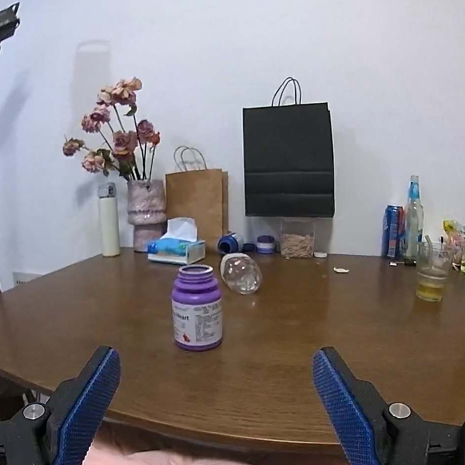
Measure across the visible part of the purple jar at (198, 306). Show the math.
True size ≈ 6.0 cm
Opposite edges: (172, 308), (220, 306)
Apparent size = √((220 − 172)² + (308 − 306)²) = 48 px
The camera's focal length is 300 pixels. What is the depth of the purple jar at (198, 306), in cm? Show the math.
Distance = focal length × true size / apparent size = 300 × 6.0 / 48 = 37.5 cm
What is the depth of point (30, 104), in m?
1.114
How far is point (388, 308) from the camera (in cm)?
48.0
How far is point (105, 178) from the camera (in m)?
1.093
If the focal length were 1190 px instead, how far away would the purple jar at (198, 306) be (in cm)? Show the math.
Distance = focal length × true size / apparent size = 1190 × 6.0 / 48 = 148.8 cm
